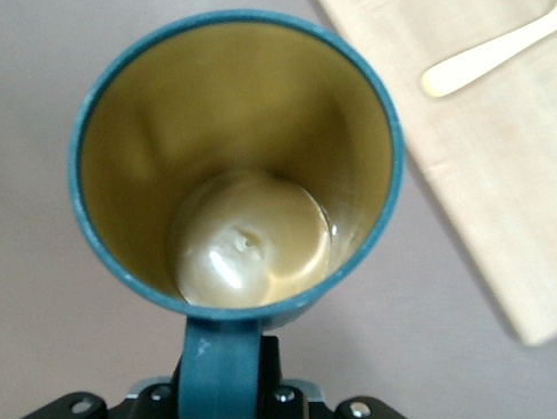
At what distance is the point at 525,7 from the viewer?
327 mm

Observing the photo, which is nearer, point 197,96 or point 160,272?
point 197,96

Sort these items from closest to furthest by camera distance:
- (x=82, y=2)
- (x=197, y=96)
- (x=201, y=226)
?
(x=197, y=96) < (x=201, y=226) < (x=82, y=2)

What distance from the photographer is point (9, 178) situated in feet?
1.124

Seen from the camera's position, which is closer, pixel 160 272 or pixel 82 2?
pixel 160 272

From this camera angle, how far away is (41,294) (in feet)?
1.113

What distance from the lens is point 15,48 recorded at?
0.346 metres

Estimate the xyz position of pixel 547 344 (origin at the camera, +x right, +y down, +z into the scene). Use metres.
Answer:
(0.197, 0.099, 0.329)

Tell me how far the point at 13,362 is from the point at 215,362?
0.313m

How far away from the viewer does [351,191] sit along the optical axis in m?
0.153

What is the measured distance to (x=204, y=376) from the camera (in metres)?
0.106

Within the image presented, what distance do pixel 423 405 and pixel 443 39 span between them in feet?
0.894

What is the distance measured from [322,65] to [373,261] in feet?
0.776

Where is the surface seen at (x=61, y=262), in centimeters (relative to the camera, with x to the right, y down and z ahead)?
(-17.1, 4.2, 34.0)

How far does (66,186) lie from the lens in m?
0.342

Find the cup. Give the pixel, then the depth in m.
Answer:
(234, 161), 0.187 m

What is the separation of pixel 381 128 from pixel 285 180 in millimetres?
84

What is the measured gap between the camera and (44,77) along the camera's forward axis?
34.5 centimetres

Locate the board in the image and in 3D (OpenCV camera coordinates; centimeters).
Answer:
[530,161], at (18.3, -3.5, 32.6)
